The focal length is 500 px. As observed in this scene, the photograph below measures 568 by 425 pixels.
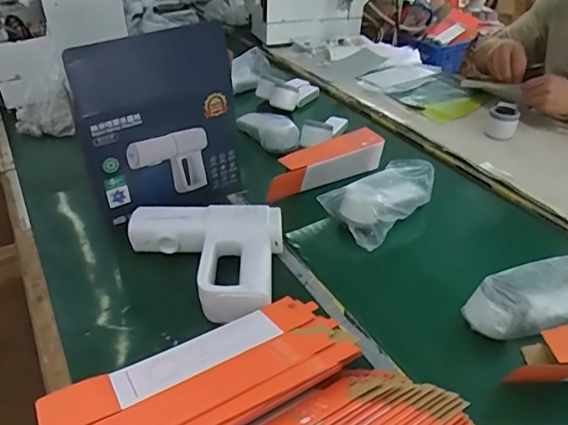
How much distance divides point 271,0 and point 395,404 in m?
1.277

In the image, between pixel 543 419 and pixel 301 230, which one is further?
pixel 301 230

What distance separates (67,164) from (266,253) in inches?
21.89

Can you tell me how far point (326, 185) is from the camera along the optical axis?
2.942 ft

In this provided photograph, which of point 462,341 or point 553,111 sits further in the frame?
point 553,111

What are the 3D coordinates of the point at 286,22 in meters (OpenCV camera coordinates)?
(0.008, -0.576, 1.524)

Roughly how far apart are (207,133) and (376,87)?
0.641 metres

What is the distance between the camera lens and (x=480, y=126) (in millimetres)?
1089

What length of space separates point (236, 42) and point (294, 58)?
11.49 inches

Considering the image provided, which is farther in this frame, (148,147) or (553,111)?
(553,111)

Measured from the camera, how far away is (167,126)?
72.0cm

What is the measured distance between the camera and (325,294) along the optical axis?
0.661m

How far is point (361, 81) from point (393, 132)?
0.243 m

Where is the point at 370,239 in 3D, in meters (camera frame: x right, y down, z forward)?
(0.130, 0.040, 0.760)

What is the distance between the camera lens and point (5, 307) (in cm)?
100.4

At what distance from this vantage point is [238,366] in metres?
0.498

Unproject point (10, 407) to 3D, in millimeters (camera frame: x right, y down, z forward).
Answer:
(-608, 435, 1120)

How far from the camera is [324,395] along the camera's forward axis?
47.0cm

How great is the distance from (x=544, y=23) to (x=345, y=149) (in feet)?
2.455

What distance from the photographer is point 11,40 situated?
3.476 feet

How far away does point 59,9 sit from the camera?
1037mm

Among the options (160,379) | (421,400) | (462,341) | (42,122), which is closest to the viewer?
(421,400)

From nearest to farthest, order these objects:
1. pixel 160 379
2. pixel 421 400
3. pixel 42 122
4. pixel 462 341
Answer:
pixel 421 400 → pixel 160 379 → pixel 462 341 → pixel 42 122
